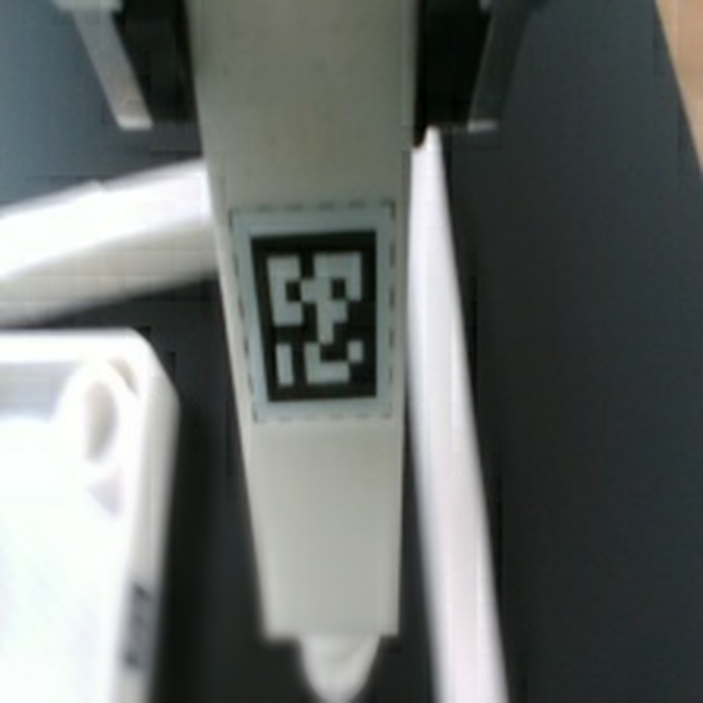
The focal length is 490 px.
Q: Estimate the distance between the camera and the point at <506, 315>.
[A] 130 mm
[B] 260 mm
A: [B]
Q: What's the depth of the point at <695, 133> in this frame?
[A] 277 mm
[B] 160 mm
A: [A]
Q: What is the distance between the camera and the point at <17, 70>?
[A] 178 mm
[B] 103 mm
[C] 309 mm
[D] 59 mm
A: [C]
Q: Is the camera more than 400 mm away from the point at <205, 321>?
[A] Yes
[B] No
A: [B]
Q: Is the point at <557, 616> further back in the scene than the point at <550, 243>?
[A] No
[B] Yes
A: [A]
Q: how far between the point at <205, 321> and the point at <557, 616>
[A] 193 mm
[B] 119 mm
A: [A]
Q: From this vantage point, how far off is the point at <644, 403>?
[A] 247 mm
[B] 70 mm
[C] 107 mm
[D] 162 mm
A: [A]
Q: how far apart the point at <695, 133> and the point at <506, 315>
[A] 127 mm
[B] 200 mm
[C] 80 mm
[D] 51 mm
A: [A]
